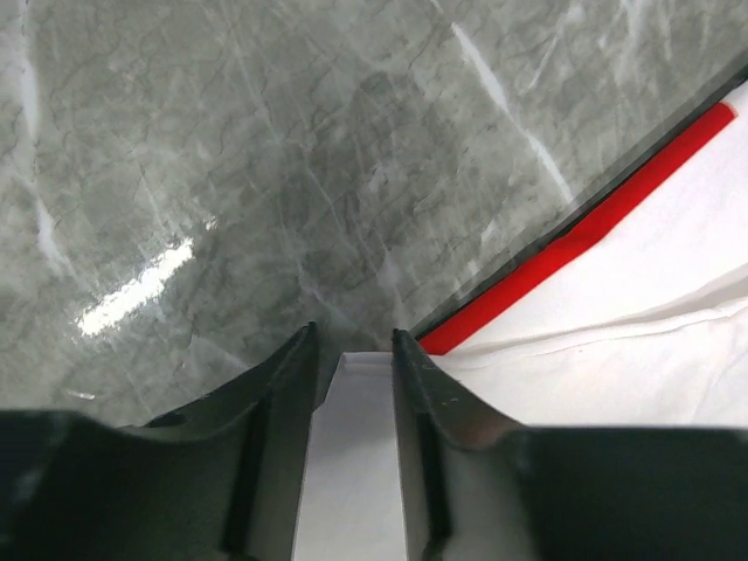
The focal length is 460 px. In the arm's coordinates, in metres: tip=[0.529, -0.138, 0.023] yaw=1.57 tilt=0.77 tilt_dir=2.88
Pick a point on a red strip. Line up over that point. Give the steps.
Red strip: at (611, 210)
Where the gripper would land: (349, 332)
Gap right in the picture ≈ 0.091 m
Gap up in the picture ≈ 0.042 m
Picture right, in the arm's axes = (cos(yaw), sin(yaw)) = (cos(1.57), sin(1.57)) = (0.001, 1.000)
Picture up, in the arm's axes = (-sin(yaw), cos(yaw)) = (-1.000, 0.001)
Move = gap right · picture right + gap up · picture up = 0.091 · (0.001, 1.000) + 0.042 · (-1.000, 0.001) = (-0.042, 0.091) m
Target = tip + move = (0.529, -0.138) + (-0.042, 0.091) = (0.487, -0.047) m
Length of the move = √((-0.042)² + 0.091²) = 0.100 m
Already lined up (within 0.02 m)? 0.100 ≥ 0.02, so no
